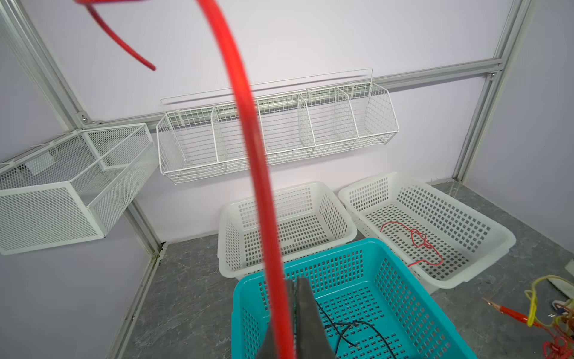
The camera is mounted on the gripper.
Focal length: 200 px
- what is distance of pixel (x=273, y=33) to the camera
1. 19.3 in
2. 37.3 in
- 1.
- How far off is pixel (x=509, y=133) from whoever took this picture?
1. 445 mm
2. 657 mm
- 2.
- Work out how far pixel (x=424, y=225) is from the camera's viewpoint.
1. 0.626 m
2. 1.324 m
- 1.
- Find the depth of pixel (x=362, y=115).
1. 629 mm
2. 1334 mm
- 1.
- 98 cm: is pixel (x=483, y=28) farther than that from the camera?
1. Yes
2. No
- 2.
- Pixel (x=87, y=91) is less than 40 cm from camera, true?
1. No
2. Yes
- 1.
